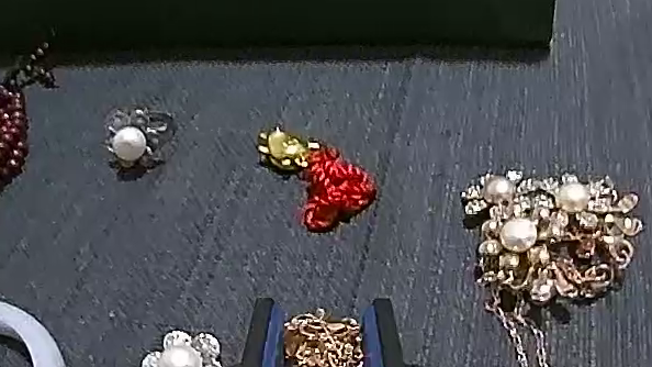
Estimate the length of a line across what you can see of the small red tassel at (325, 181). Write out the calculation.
Actual size ≈ 2.2 cm
Opposite edges: (310, 155), (347, 217)
Size in the image = √((347 − 310)² + (217 − 155)²) = 72 px
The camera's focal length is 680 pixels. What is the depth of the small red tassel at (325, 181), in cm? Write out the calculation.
Depth = focal length × actual size ÷ size in the image = 680 × 2.2 ÷ 72 = 20.8 cm
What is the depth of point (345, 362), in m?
0.122
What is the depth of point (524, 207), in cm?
17.7
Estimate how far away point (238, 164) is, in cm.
21.8
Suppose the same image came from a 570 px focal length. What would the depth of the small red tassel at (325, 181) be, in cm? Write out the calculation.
Depth = focal length × actual size ÷ size in the image = 570 × 2.2 ÷ 72 = 17.4 cm
